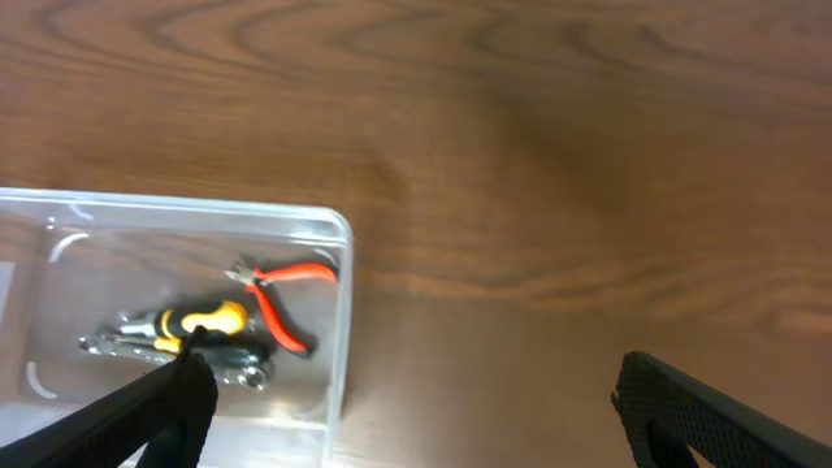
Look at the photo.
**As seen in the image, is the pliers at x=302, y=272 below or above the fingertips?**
above

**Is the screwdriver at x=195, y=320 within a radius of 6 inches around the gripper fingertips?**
no

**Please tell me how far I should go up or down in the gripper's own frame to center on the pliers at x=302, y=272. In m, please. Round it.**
down 0.12 metres

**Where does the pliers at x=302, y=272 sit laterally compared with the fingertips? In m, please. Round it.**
left 0.10 metres

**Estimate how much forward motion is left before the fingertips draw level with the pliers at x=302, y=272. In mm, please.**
roughly 255 millimetres

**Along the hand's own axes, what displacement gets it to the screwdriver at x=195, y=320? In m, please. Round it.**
left 0.18 metres, down 0.14 metres, forward 0.22 metres

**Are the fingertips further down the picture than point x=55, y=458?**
no

